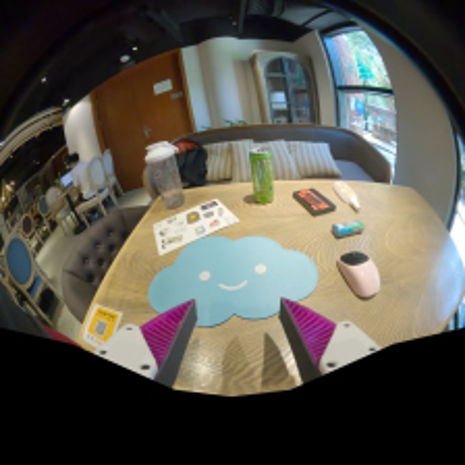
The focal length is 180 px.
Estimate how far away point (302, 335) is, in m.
0.09
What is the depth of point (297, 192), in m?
0.51
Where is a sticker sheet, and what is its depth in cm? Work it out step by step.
Location: (179, 229)
Endpoints: (156, 240), (226, 210)
Apparent size = √((226 - 156)² + (240 - 210)²) = 76 px
Actual size ≈ 21.1 cm
Distance from the camera = focal length × actual size / apparent size = 180 × 21.1 / 76 = 50.0 cm
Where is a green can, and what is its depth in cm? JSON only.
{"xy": [260, 160], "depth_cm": 43.1}
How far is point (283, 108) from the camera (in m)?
2.01
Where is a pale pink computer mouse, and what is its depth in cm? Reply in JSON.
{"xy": [360, 270], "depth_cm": 25.5}
